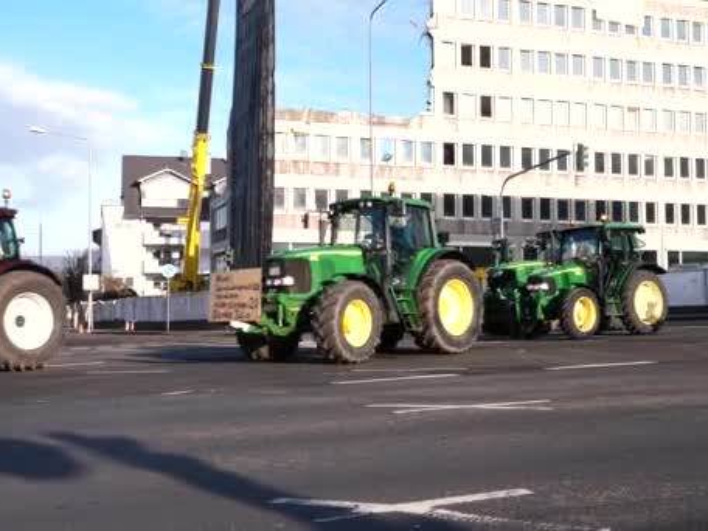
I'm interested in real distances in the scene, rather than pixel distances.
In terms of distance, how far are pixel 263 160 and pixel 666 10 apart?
152 feet

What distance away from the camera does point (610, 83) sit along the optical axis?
242 feet

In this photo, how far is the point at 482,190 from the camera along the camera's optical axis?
71.6m

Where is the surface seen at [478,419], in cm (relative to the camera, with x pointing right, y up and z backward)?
(109, -134, -950)

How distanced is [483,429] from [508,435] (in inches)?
14.7

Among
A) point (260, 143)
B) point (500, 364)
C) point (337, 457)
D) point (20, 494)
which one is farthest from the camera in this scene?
point (260, 143)

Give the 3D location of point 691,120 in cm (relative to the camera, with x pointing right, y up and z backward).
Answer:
(2348, 1010, -7635)

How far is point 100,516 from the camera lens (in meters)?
6.02

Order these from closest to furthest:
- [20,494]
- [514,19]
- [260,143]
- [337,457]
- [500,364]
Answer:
[20,494] → [337,457] → [500,364] → [260,143] → [514,19]

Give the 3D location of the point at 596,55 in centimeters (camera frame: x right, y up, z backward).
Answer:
(1621, 1404, -7316)

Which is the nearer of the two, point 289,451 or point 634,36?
point 289,451

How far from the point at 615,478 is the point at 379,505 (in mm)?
1640

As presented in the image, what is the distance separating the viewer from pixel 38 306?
16374mm

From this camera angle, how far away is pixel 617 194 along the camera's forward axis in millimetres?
74692

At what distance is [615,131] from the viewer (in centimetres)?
7419

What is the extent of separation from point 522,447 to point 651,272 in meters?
16.0

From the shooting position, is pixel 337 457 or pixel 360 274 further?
pixel 360 274

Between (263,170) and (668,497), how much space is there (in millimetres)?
32732

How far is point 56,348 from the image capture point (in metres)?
16.6

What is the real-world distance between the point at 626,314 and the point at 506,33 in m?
51.0

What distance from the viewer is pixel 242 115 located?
4137 centimetres

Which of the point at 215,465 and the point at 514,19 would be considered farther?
the point at 514,19

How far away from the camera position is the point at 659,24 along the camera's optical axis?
246 feet
